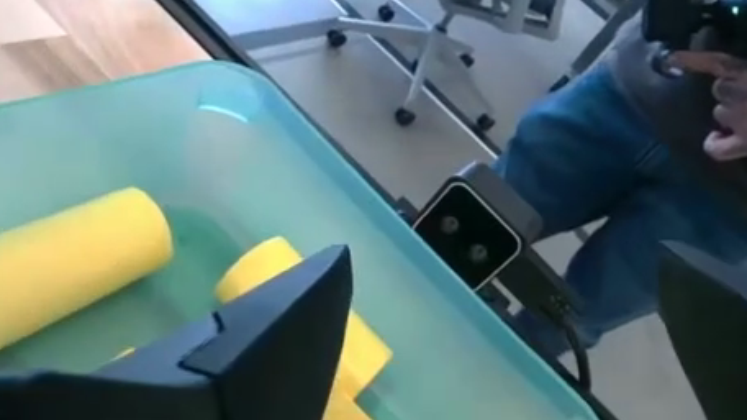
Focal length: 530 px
**What left/right and up/down correction puts the yellow cylinder near x=45, y=274 dead ahead of the jaws? No need to be exact. Say it as you would aloud.**
Left: twelve centimetres, then down: two centimetres

**Tell me whether the jaws would still fall short of the yellow cylinder near x=45, y=274 once pushed 6 centimetres along their axis.**
Nope

